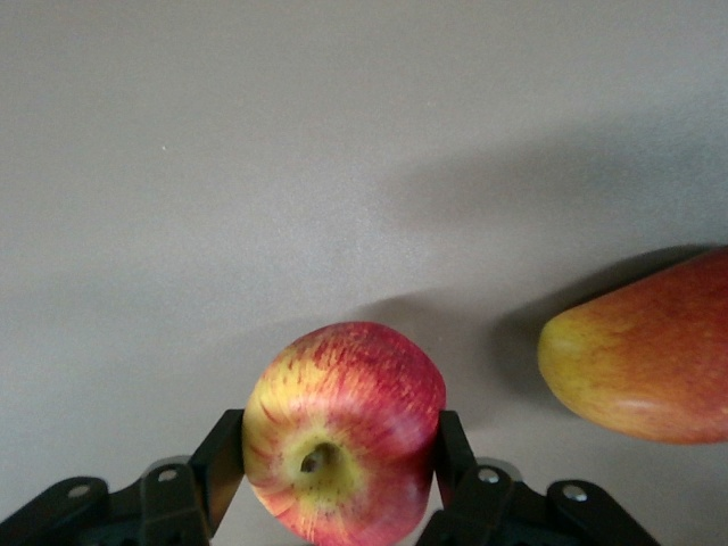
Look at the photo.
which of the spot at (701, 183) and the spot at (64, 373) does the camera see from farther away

the spot at (64, 373)

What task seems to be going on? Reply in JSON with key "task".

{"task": "grasping an apple with a gripper"}

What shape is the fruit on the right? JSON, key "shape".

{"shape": "elongated oval"}

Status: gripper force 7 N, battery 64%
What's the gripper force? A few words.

7 N

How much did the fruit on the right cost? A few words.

Can't tell from the photo.

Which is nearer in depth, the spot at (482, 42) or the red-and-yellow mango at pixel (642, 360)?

the red-and-yellow mango at pixel (642, 360)

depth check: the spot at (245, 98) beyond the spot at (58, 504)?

yep

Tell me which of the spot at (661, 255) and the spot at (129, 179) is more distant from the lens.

the spot at (129, 179)

